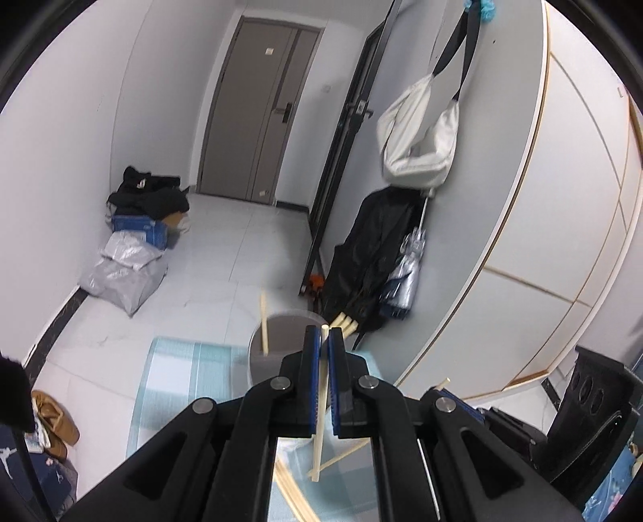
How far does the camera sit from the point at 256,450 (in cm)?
5.2

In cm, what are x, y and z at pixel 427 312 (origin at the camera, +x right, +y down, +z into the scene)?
(25.3, 9.1, 55.0)

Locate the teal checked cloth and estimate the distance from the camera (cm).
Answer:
(181, 381), 33.3 cm

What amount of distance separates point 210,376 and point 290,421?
37.1 centimetres

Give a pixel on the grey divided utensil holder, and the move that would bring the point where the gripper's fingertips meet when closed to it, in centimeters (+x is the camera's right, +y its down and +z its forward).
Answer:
(281, 337), offset (-5.0, 4.4, 17.1)

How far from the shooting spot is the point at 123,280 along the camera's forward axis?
83.9 centimetres

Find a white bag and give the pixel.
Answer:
(418,140)

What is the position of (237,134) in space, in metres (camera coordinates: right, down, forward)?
(-0.833, -1.385, 2.080)

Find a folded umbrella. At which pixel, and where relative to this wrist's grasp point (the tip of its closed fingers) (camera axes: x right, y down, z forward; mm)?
(410, 261), offset (214, -66, 443)

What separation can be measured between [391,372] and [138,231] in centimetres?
132.6

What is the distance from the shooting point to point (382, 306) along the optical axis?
61.9 cm

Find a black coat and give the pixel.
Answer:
(373, 257)

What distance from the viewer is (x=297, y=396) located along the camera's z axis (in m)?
0.077

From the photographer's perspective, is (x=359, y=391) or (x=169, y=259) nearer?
(x=359, y=391)

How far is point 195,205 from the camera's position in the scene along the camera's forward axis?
2.033 meters

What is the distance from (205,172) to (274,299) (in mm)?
1821

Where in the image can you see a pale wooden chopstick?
(319,433)

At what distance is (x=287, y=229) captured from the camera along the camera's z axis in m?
2.116

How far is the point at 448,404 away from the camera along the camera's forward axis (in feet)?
0.212

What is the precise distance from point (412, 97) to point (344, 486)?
0.760 metres

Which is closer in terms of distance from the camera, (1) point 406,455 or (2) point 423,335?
(1) point 406,455

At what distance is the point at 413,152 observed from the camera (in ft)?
1.676

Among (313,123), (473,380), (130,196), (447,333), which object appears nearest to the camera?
(447,333)
